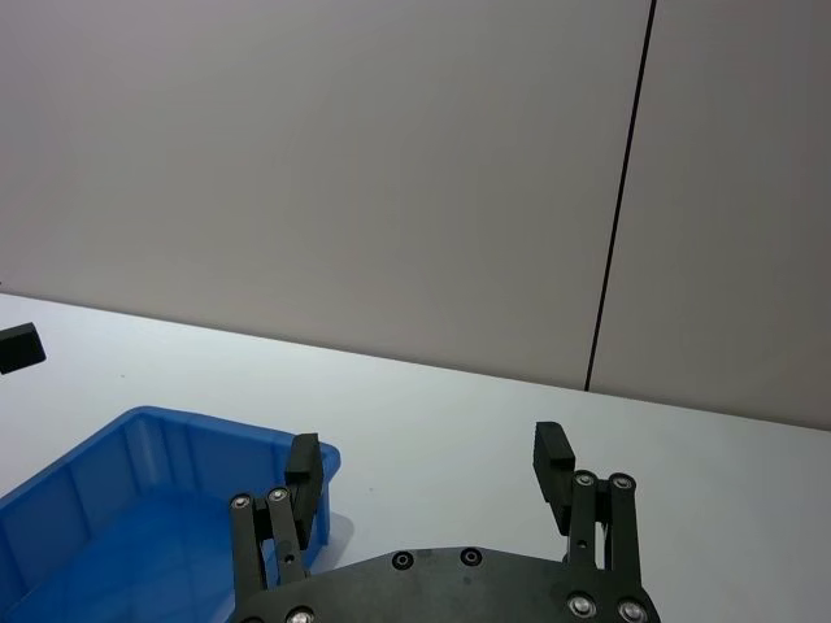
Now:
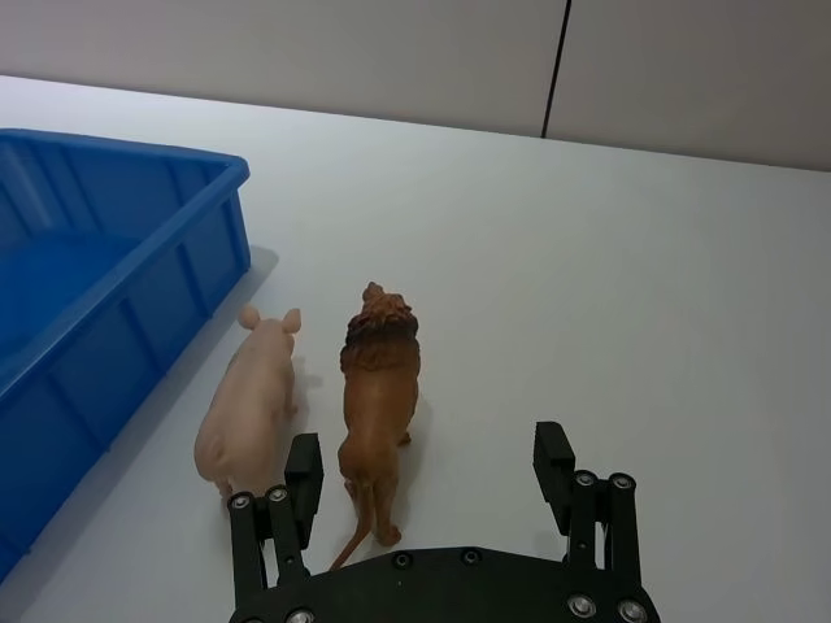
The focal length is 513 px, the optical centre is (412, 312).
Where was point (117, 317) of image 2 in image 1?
out of view
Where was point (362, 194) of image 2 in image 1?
[427, 451]
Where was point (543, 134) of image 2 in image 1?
[586, 386]
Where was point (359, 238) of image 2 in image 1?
[426, 503]
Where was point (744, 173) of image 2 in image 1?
[782, 434]
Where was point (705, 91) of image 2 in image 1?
[733, 360]
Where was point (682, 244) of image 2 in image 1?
[734, 520]
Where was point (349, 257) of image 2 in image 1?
[419, 526]
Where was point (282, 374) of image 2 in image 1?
out of view
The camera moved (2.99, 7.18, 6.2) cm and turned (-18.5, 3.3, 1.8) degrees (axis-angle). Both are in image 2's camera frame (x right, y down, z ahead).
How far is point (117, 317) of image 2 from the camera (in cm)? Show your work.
Match in image 1: out of view, so can't triangulate
Depth by eye ≈ 23.0 cm
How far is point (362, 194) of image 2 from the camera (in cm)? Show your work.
Match in image 1: (427, 451)
Lens distortion: small
Without the rotation = (427, 451) rotated by (18.5, -3.3, -1.8) degrees = (399, 282)
Parallax in y = 282 − 194 = 88 px
Pixels from centre = 282 − 312 = -30 px
Depth = (focal length × move down − pixels from centre × move ahead) / parallax = (513 × 7.18 − (-30) × 6.2) / 88 = (3683.34 − (-186)) / 88 = 3869.34 / 88 = 44.0 cm
